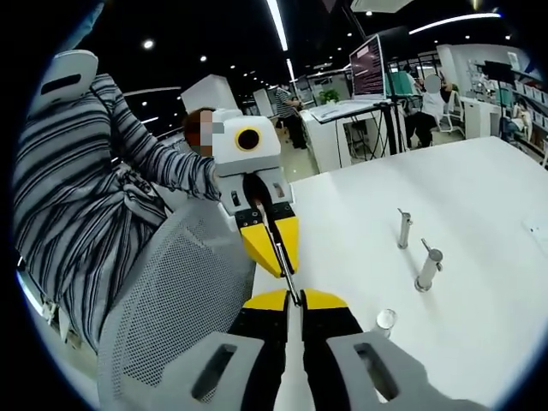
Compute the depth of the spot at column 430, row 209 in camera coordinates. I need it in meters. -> 0.278m
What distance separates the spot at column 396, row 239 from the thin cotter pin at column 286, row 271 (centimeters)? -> 23.1cm
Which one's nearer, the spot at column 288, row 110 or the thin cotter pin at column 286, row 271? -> the thin cotter pin at column 286, row 271
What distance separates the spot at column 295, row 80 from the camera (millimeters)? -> 4139mm
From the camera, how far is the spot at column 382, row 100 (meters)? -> 0.446m
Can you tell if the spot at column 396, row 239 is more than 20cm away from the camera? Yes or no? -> yes
